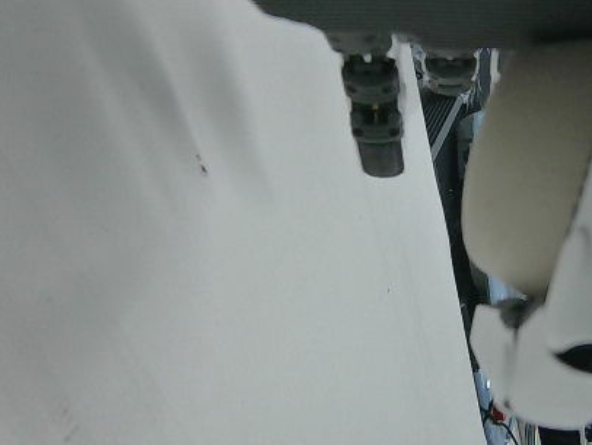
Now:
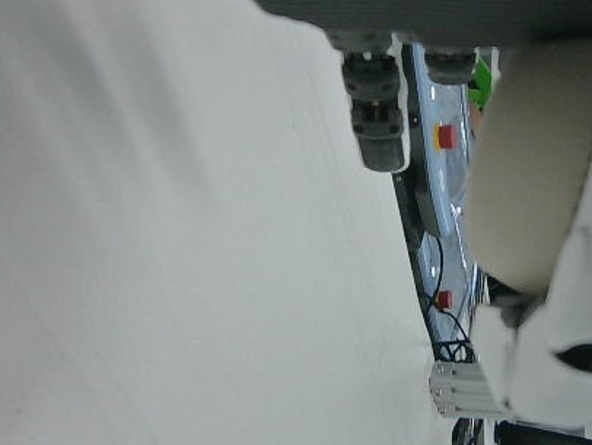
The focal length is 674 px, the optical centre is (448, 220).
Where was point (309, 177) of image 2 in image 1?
[400, 337]
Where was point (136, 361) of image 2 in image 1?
out of view
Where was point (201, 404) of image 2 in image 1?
out of view
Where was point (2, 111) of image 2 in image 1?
[196, 358]
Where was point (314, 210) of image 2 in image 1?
[403, 367]
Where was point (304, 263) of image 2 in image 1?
[396, 420]
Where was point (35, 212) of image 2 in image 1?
[215, 437]
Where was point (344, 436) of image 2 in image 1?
out of view
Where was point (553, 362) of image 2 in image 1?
on the gripper
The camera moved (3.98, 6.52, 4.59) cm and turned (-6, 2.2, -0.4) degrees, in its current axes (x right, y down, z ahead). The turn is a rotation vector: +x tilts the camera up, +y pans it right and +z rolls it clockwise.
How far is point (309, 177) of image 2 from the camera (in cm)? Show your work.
Same point in image 1: (400, 337)
Lens distortion: small
Without the rotation = (400, 337) rotated by (6, -2.2, 0.4) degrees = (374, 265)
Disparity in y = 265 - 177 = 88 px
Pixels from centre = 265 - 220 = 45 px
Depth = (focal length * move down - pixels from centre * move ahead) / disparity = (674 * 6.52 - 45 * 4.59) / 88 = (4394.48 - 206.55) / 88 = 4187.93 / 88 = 47.6 cm
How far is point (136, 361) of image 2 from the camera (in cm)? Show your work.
Same point in image 1: out of view, so can't triangulate
Depth by eye ~ 29.9 cm
